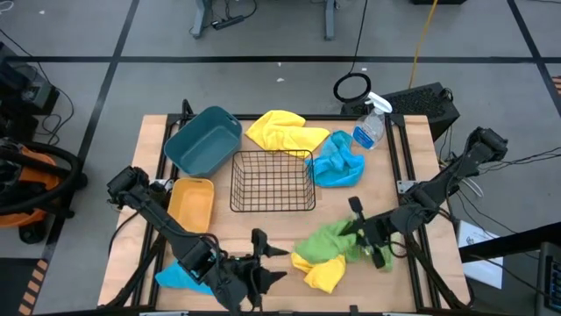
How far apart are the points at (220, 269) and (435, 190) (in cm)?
53.9
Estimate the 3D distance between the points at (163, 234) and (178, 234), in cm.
3.1
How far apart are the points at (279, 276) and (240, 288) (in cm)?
17.0
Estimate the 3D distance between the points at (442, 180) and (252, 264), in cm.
50.1
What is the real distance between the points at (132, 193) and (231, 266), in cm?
27.0
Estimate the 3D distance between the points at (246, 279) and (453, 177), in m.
0.55
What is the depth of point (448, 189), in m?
0.68
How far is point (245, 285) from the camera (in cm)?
62.2
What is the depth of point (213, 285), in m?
0.55
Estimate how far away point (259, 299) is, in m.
0.66
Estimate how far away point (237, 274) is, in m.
0.63
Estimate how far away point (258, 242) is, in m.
0.64
